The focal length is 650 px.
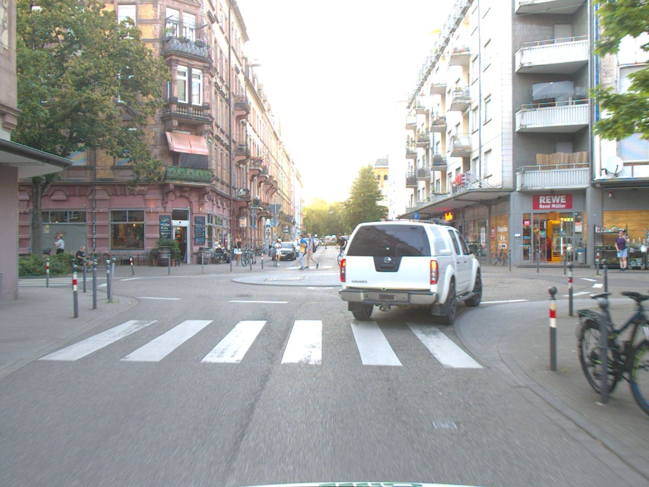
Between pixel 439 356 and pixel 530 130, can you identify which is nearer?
pixel 439 356

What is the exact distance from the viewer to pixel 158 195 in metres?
37.1

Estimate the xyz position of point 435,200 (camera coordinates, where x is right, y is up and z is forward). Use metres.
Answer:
(7.98, 2.93, 46.98)

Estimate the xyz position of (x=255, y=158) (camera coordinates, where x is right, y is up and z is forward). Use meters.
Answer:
(-6.52, 7.66, 61.81)

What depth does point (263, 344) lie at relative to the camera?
9.33 meters

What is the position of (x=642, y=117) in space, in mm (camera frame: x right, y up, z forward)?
(4782, 1802, 9750)

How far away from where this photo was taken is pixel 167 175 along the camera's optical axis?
3732cm

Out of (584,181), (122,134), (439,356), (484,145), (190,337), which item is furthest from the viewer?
(484,145)

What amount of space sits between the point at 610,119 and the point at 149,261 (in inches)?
1217

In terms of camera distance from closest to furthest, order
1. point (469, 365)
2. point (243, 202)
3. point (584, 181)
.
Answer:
point (469, 365), point (584, 181), point (243, 202)

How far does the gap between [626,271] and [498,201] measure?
9.58 metres

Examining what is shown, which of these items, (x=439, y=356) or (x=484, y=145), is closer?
(x=439, y=356)

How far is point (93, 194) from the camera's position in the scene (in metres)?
37.3

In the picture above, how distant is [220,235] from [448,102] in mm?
18539

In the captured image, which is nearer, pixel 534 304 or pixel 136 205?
pixel 534 304

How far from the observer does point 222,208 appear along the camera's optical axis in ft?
152

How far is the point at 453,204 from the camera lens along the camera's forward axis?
140 feet

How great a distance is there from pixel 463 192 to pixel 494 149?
2596 millimetres

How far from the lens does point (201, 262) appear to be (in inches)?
1507

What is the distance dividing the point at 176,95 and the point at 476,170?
57.9 ft

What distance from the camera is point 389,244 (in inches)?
437

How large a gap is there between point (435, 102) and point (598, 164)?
19.3 meters

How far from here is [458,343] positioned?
32.0ft
